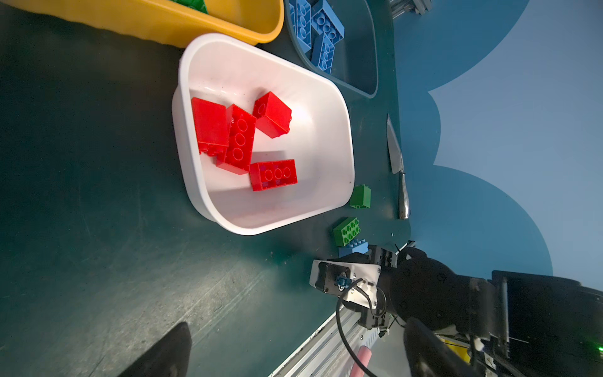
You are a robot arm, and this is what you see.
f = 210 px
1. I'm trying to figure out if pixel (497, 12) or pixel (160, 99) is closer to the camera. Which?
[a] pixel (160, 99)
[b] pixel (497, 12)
[a] pixel (160, 99)
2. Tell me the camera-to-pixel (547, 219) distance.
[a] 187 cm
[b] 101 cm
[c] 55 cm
[c] 55 cm
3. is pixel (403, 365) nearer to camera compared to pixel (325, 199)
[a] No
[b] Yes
[a] No
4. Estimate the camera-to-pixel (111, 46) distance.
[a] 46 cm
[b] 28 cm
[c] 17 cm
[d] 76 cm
[c] 17 cm
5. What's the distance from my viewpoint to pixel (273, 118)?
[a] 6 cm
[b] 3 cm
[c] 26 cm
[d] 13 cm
[c] 26 cm
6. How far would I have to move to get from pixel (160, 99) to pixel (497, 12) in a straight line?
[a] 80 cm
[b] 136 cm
[a] 80 cm
